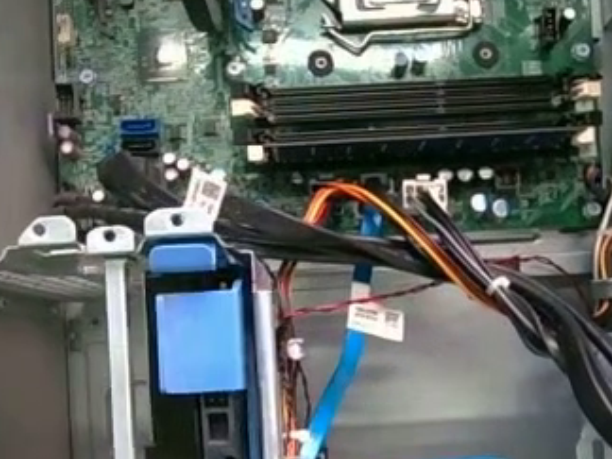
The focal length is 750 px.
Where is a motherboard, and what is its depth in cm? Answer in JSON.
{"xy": [274, 33], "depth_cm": 33.4}
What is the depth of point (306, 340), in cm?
34.0
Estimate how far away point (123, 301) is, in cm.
19.6
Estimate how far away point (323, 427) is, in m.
0.29
